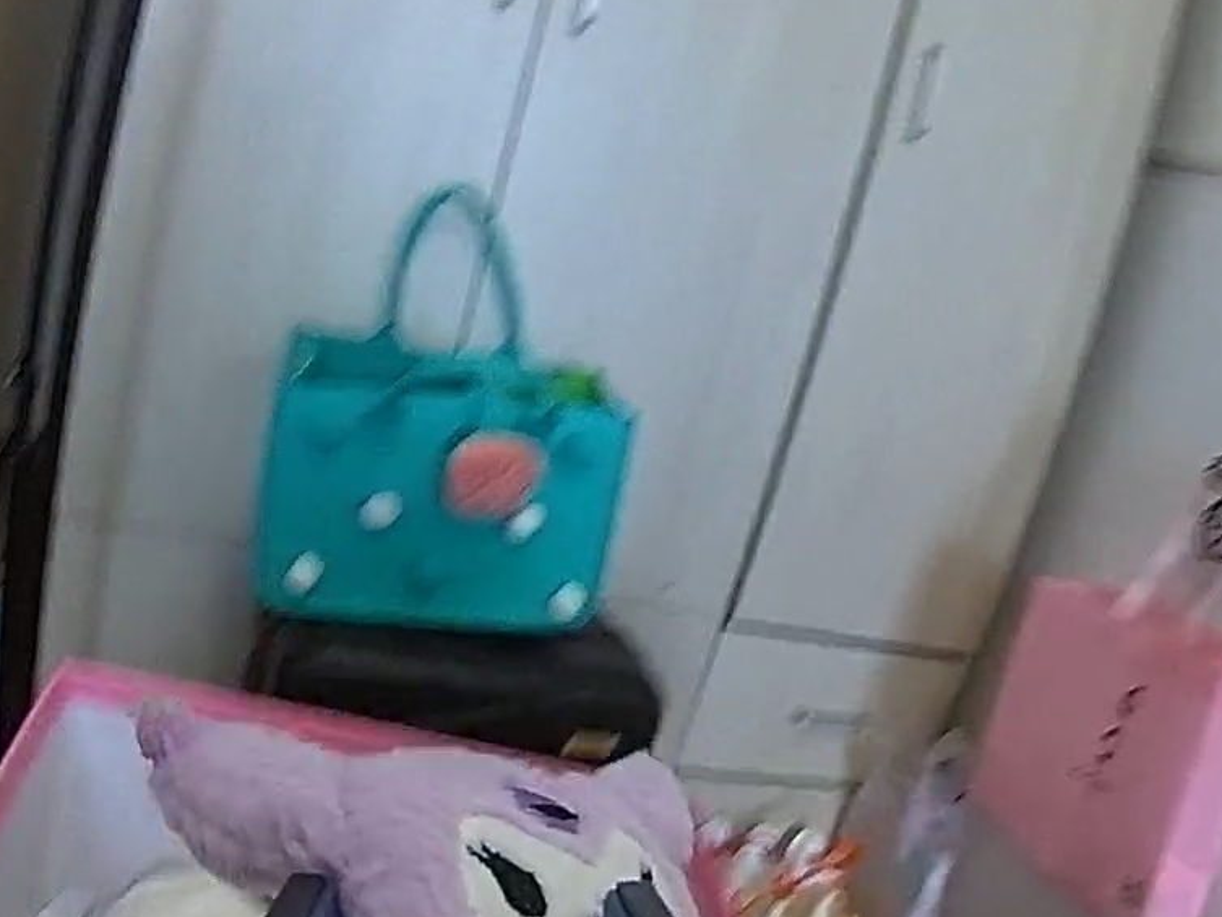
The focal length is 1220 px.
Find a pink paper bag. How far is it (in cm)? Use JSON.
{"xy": [1117, 758], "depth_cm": 99.3}
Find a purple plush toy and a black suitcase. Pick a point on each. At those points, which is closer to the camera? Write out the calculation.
Purple plush toy: at (476, 869), depth: about 15.5 cm
Black suitcase: at (576, 692), depth: about 102.8 cm
Comparison: 15.5 < 102.8
Closer: purple plush toy
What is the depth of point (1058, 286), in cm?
117.6
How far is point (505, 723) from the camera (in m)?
1.015
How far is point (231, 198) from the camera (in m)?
1.004
